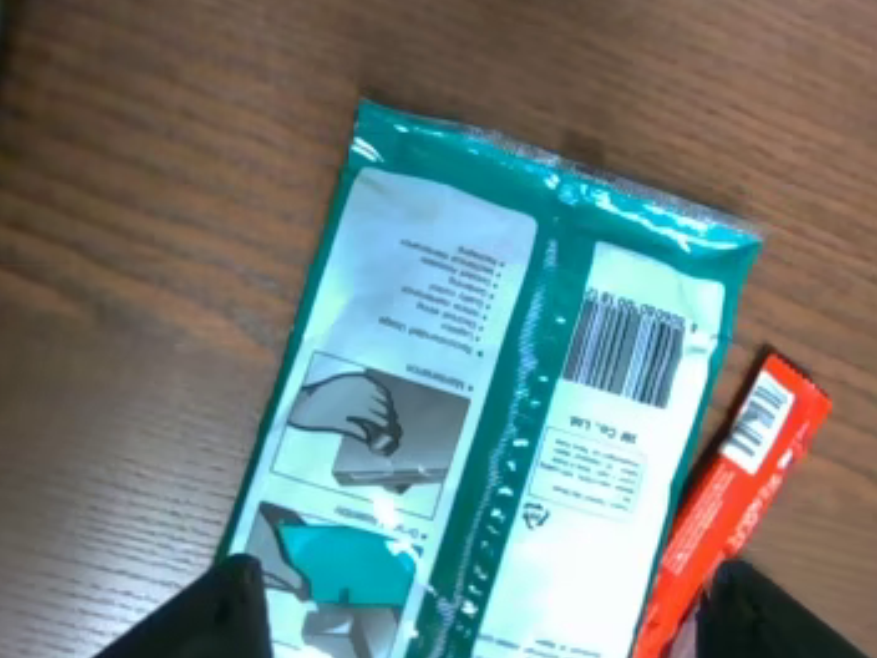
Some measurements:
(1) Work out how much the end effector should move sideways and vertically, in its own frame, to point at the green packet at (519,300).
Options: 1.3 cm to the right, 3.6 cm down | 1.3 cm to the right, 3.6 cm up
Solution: 1.3 cm to the right, 3.6 cm down
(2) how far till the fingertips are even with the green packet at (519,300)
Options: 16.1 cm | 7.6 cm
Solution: 16.1 cm
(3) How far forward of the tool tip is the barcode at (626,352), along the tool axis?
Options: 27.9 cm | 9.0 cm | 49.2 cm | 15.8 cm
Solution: 15.8 cm
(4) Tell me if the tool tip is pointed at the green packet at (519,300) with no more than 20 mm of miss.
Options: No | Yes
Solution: No
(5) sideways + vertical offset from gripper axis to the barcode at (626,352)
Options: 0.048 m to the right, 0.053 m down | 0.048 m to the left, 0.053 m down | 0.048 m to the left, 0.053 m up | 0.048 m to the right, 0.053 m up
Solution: 0.048 m to the right, 0.053 m down
